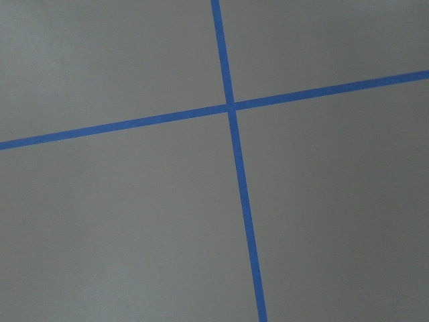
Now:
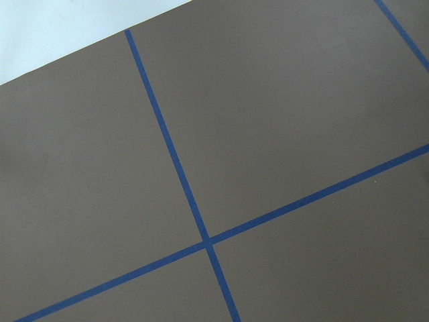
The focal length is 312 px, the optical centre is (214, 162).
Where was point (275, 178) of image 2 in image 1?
[325, 52]
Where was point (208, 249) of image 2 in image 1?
[230, 112]
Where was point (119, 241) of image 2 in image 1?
[133, 82]
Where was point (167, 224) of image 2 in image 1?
[191, 76]
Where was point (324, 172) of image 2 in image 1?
[383, 60]
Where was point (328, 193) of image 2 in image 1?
[379, 85]
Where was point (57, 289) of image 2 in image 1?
[58, 118]
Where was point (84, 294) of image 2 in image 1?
[88, 130]
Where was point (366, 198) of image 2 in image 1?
[418, 100]
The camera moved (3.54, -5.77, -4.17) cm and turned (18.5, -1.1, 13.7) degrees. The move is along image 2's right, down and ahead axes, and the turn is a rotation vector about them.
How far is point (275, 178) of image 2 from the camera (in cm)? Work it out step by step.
Match in image 1: (325, 52)
Lens distortion: small
Corrected for the turn = (325, 52) rotated by (-18.5, 1.1, -13.7) degrees = (308, 134)
Parallax in y = 134 - 178 = -44 px
Pixels from centre = 134 - 162 = -28 px
Depth = (focal length * move down - pixels from centre * move ahead) / parallax = (312 * (-5.77) - (-28) * (-4.17)) / (-44) = (-1800.24 - 116.76) / (-44) = -1917 / (-44) = 43.6 cm
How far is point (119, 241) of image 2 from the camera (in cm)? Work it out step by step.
Match in image 1: (133, 82)
Lens distortion: small
Corrected for the turn = (133, 82) rotated by (-18.5, 1.1, -13.7) degrees = (137, 204)
Parallax in y = 204 - 241 = -37 px
Pixels from centre = 204 - 162 = 42 px
Depth = (focal length * move down - pixels from centre * move ahead) / parallax = (312 * (-5.77) - 42 * (-4.17)) / (-37) = (-1800.24 - (-175.14)) / (-37) = -1625.1 / (-37) = 43.9 cm
